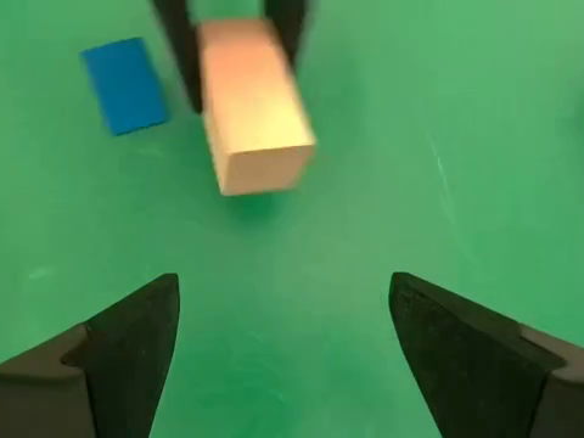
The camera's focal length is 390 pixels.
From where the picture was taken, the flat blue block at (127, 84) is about 19.3 centimeters away.
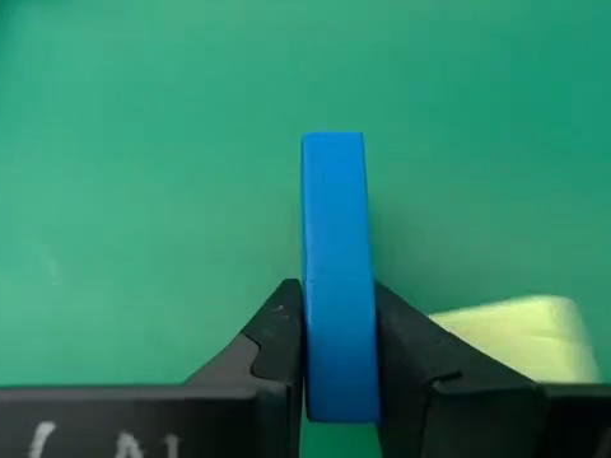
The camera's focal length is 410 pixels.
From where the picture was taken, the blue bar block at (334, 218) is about 8.4 centimeters away.
